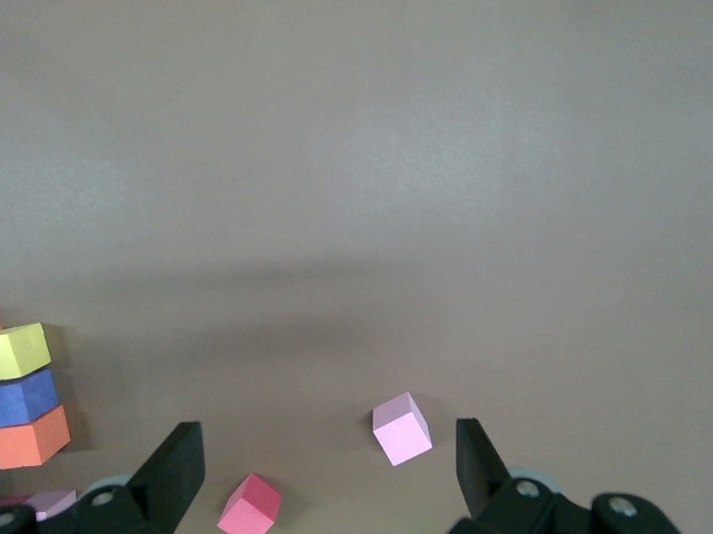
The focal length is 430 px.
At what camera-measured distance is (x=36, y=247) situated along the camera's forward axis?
0.614 metres

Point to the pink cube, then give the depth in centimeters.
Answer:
(401, 429), 57.5 centimeters

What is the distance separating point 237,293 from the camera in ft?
2.019

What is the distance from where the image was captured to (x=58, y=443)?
2.060ft

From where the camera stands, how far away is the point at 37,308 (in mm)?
628

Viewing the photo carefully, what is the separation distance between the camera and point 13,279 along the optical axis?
2.041 feet

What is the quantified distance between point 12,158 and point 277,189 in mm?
375

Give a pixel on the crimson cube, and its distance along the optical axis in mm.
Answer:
(250, 506), 599 mm

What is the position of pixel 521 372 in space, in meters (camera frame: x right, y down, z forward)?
(0.235, 0.150, 0.621)

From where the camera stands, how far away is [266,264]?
60.9cm

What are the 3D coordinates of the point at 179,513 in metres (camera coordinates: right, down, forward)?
(-0.054, 0.074, 0.129)

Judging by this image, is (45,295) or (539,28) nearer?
(539,28)

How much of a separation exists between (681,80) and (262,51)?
55.0 centimetres

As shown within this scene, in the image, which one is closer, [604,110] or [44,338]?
[604,110]

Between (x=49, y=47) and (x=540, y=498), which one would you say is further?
(x=49, y=47)

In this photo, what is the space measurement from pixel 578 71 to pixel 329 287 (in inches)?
17.28

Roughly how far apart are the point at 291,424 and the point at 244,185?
0.356 m

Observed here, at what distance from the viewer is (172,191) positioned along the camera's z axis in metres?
0.598

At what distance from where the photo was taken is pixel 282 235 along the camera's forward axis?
60.2 centimetres
